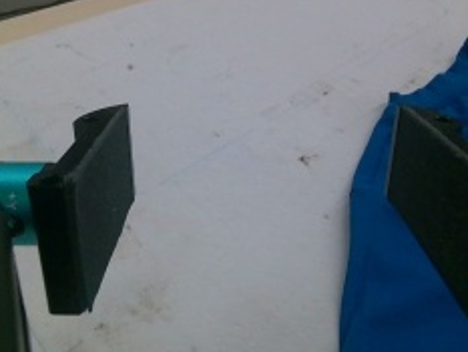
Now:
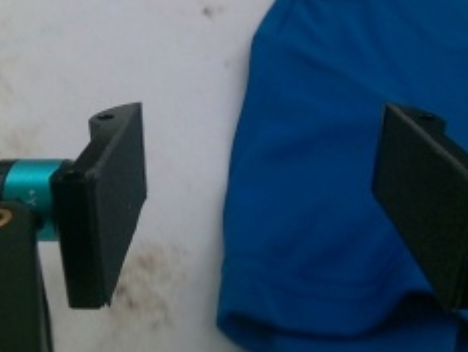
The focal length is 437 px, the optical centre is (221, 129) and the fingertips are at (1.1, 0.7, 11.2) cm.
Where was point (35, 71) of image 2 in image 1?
[158, 225]
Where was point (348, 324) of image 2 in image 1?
out of view
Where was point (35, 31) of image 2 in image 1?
[155, 183]
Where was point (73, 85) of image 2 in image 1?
[193, 240]
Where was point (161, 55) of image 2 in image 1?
[266, 207]
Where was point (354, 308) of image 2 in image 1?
out of view
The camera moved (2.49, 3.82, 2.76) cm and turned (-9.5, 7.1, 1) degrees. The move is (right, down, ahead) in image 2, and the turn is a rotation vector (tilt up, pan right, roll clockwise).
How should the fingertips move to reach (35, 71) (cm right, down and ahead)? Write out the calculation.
Same point in image 1: (158, 225)
Lens distortion: small
With the camera's turn undone = (158, 225) rotated by (9.5, -7.1, -1) degrees = (104, 154)
Shift in y = 154 - 71 = 83 px
Pixels from centre = 154 - 129 = 25 px
Depth = (focal length * move down - pixels from centre * move ahead) / shift = (437 * 3.82 - 25 * 2.76) / 83 = (1669.34 - 69) / 83 = 1600.34 / 83 = 19.3 cm
Right of the camera = (x - centre x) * depth / focal length = (35 - 221) * 19.3 / 437 = -8.2 cm
Down from the camera = (y - centre y) * depth / focal length = (71 - 129) * 19.3 / 437 = -2.6 cm
Offset = (right, down, depth) - fingertips = (-8.2, -2.6, 19.3) - (1.1, 0.7, 11.2) = (-9.3, -3.3, 8.1) cm
Between the fingers? no
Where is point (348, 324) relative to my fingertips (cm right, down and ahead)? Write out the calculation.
Same point in image 1: out of view, so can't triangulate
Depth by eye ≈ 13.4 cm
Right of the camera = (x - centre x) * depth / focal length = (348 - 221) * 13.4 / 437 = 3.9 cm
Down from the camera = (y - centre y) * depth / focal length = (324 - 129) * 13.4 / 437 = 6.0 cm
Offset = (right, down, depth) - fingertips = (3.9, 6.0, 13.4) - (1.1, 0.7, 11.2) = (2.8, 5.3, 2.2) cm
Between the fingers? no
